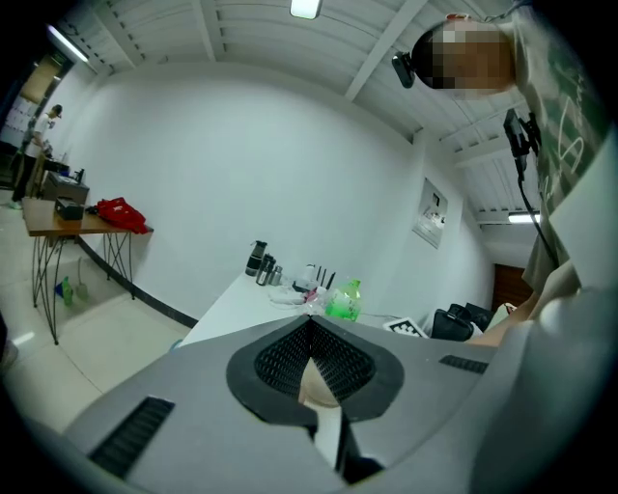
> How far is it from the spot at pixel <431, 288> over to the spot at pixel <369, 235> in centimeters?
94.4
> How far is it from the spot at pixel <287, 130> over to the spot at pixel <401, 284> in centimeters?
169.7
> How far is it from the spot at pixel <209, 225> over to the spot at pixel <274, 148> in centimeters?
82.9
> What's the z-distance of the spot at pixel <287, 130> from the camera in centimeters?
106.9
